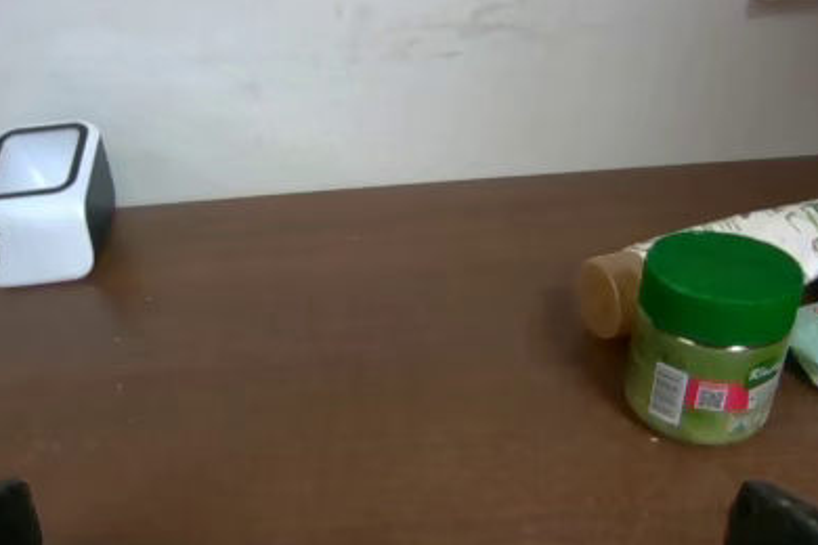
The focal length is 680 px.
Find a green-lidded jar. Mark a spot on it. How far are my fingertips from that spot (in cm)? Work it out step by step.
Where the fingertips would meet: at (372, 517), depth ≈ 9.5 cm
Green-lidded jar: at (722, 281), depth ≈ 29.5 cm
Forward = object depth - fingertip depth = 29.5 - 9.5 = 20.0 cm
Right of the fingertips ≈ 15.2 cm
Down from the fingertips ≈ -2.9 cm
Straight-line distance = sqrt(forward^2 + right^2 + down^2) = sqrt(20.0^2 + 15.2^2 + (-2.9)^2) = 25.3 cm
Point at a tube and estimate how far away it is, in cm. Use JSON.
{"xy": [814, 229], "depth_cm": 40.9}
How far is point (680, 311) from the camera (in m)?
0.295
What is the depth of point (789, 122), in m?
0.612
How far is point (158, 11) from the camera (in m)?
0.550
